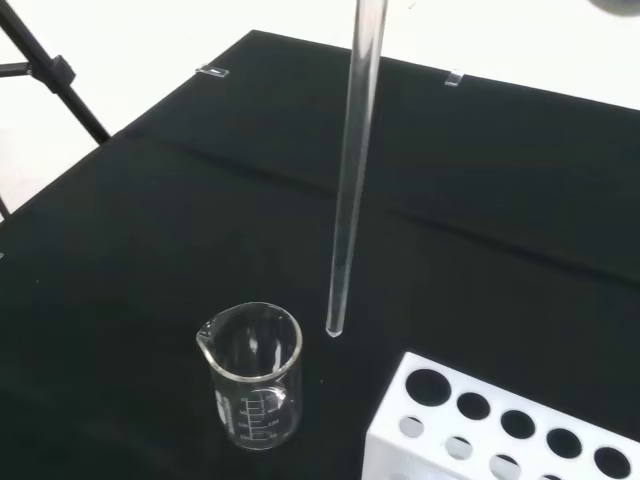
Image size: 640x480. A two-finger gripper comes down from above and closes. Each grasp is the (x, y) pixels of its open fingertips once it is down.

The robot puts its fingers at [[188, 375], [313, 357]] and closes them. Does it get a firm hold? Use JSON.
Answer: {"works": true}

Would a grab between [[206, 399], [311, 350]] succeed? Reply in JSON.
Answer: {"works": true}

